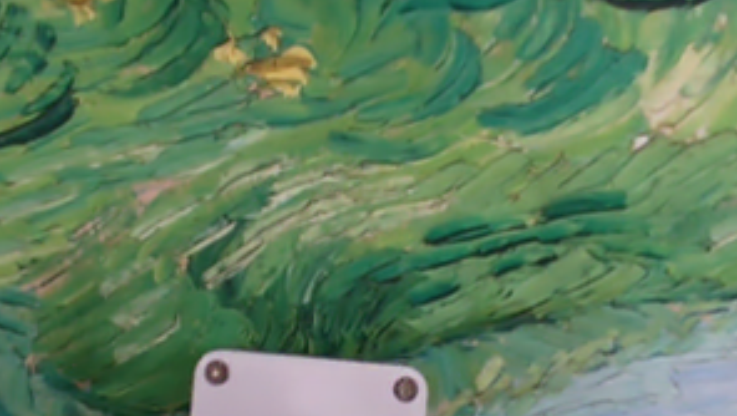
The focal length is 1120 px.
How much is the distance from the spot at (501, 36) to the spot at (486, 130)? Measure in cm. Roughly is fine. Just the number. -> 4
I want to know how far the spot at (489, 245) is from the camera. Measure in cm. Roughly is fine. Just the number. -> 42
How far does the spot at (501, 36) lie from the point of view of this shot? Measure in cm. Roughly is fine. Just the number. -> 43
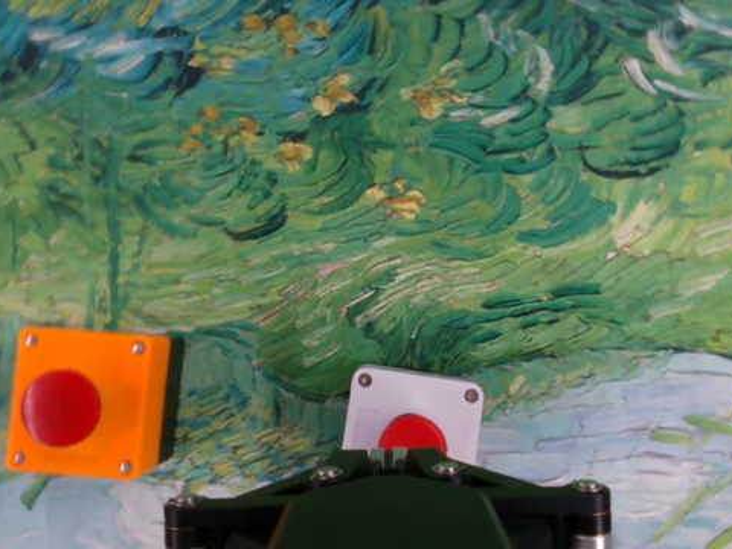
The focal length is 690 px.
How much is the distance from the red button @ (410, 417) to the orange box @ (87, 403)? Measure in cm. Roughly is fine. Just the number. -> 17
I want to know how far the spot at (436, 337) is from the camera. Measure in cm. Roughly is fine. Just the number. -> 44
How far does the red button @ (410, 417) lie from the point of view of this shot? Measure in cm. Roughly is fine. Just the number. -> 34
